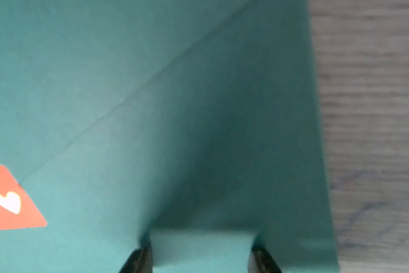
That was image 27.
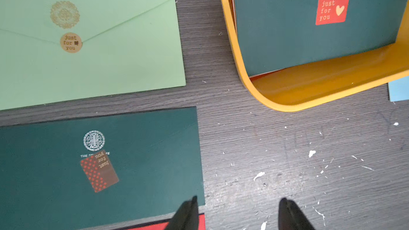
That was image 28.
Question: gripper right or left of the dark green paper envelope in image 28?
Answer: right

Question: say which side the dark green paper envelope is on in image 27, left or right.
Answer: left

